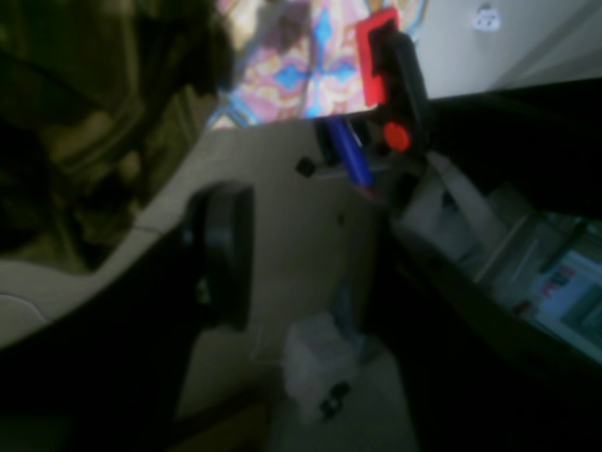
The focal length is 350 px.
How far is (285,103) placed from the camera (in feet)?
0.703

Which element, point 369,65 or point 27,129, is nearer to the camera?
point 27,129

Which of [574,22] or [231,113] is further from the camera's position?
[574,22]

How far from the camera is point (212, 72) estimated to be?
179mm

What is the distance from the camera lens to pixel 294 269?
1404 mm

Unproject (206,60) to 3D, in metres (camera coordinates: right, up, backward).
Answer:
(-0.048, 0.083, -0.174)

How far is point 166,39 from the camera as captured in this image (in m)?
0.159

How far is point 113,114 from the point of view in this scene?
160 millimetres

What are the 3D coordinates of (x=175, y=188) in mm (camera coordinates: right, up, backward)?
(-345, 102, -951)

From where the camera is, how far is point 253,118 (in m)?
0.207

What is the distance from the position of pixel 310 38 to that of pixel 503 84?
24.9 cm

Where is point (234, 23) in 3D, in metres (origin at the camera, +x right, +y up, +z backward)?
(-0.033, 0.101, -0.173)

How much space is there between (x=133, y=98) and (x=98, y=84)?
15 mm

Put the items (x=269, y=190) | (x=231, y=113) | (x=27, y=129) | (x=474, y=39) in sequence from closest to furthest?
(x=27, y=129)
(x=231, y=113)
(x=474, y=39)
(x=269, y=190)

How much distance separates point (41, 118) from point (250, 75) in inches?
4.02

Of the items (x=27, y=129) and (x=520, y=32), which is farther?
(x=520, y=32)

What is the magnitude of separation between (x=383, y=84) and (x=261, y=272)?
1.121m

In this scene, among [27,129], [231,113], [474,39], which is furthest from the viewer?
[474,39]

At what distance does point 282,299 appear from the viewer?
1.460 meters

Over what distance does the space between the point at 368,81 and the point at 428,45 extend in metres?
0.063

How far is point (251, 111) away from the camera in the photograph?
0.667ft

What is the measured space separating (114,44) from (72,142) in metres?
0.047

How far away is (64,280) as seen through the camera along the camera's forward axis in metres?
0.955
